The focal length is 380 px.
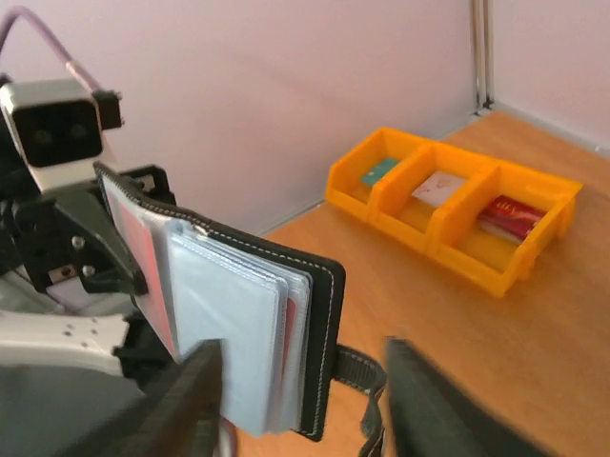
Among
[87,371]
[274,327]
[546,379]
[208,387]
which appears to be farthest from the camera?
[87,371]

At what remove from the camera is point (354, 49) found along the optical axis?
673mm

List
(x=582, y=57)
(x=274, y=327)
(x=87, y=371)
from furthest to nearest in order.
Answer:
(x=87, y=371) > (x=582, y=57) > (x=274, y=327)

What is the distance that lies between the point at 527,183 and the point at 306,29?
425 mm

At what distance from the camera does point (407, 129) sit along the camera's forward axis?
2.671 ft

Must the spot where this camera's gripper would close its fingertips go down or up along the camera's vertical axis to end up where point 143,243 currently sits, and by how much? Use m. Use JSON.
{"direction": "up", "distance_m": 0.026}

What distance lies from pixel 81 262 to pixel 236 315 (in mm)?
143

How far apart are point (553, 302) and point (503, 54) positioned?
502mm

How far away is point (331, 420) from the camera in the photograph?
0.462 m

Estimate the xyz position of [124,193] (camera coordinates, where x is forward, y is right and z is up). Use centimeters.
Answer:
(17.5, -8.3, 1.5)

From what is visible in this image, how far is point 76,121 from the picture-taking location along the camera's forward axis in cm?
21.3

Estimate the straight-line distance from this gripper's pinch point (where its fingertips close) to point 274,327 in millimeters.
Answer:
42

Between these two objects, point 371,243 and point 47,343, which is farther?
point 371,243

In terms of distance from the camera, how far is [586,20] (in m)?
0.541

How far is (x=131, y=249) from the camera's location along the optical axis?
197 millimetres

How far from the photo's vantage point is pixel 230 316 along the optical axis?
148 mm

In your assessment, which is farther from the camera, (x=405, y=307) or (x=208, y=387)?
(x=405, y=307)

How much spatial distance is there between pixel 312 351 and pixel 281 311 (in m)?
0.023

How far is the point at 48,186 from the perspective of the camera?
0.747ft

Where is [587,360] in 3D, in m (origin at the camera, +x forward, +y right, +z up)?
(0.411, 0.316, -0.149)

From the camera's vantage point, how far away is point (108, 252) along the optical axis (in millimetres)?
202

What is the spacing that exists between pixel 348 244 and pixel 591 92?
455 mm

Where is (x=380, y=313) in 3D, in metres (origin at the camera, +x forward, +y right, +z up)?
(0.540, 0.113, -0.127)

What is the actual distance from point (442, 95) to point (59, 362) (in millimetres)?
819

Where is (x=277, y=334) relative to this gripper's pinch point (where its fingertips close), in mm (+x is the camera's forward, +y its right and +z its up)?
(43, -10, -6)

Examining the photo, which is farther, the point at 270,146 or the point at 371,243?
the point at 270,146

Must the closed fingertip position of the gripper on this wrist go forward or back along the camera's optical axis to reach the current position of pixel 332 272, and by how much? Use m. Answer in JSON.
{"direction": "forward", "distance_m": 0.032}
